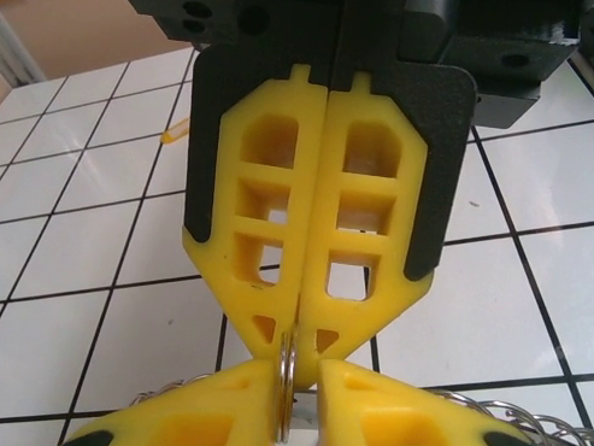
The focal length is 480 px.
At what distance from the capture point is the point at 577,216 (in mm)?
315

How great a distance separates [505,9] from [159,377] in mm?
290

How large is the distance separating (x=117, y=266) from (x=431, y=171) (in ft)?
1.15

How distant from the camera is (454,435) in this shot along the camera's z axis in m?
0.07

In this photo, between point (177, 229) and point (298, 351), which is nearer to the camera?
point (298, 351)

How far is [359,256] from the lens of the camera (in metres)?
0.10

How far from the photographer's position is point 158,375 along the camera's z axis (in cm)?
31.3

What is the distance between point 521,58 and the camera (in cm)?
10.9

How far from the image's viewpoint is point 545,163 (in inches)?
13.85

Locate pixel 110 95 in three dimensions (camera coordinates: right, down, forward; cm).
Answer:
(-24.0, -16.3, 60.1)

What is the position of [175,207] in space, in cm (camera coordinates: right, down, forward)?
(-10.8, -1.3, 42.1)

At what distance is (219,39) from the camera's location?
119 millimetres

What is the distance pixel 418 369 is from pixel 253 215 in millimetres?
207

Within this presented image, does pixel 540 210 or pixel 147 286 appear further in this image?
pixel 147 286

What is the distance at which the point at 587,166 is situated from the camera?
340mm

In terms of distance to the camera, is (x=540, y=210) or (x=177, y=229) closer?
(x=540, y=210)

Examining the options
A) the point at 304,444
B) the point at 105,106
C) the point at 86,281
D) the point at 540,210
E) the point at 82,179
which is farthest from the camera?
the point at 105,106

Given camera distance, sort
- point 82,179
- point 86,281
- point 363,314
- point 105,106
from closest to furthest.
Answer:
point 363,314 → point 86,281 → point 82,179 → point 105,106

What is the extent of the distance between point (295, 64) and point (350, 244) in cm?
3.6

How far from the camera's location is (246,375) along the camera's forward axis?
83 mm

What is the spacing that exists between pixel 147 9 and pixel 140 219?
335 mm

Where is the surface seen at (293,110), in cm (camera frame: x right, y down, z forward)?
(-0.1, -2.1, 8.9)

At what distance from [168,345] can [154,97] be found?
348mm
